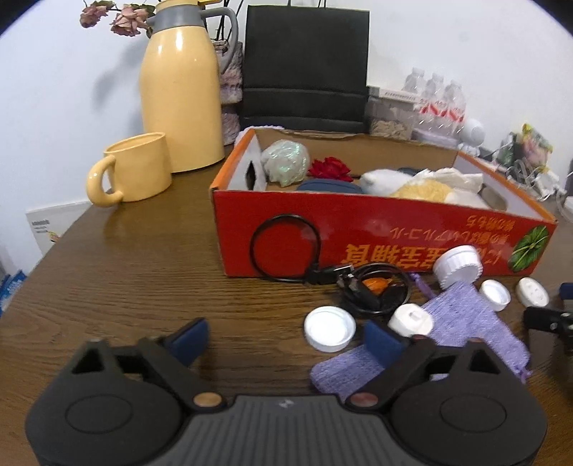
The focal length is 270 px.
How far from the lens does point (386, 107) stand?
0.47 meters

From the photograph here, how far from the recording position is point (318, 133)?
13.25 inches

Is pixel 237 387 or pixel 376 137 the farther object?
pixel 376 137

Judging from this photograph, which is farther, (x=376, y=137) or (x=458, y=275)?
(x=376, y=137)

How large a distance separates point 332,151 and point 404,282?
24.1cm

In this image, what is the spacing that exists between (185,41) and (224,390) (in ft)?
1.45

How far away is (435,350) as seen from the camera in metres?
0.08

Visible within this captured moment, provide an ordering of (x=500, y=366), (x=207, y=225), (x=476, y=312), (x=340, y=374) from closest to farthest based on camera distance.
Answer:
(x=500, y=366) → (x=340, y=374) → (x=476, y=312) → (x=207, y=225)

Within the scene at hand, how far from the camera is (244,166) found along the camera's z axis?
0.23 meters

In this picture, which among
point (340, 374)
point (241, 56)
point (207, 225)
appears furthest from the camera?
point (241, 56)

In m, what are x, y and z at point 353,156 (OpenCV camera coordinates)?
(0.095, -0.147, 0.354)

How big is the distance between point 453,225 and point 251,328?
159mm

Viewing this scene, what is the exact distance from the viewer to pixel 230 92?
0.46 meters

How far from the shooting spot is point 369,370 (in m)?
0.13

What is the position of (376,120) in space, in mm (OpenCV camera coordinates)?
(192, -295, 491)

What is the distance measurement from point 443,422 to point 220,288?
170 millimetres

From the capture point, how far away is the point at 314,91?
462mm

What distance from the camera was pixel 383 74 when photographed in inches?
20.31

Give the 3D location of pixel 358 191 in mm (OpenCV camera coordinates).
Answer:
(65, -62, 231)

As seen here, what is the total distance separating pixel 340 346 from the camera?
0.15m

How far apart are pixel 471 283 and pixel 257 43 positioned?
54.2 centimetres

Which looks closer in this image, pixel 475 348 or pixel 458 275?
pixel 475 348

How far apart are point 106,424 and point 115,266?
0.21m
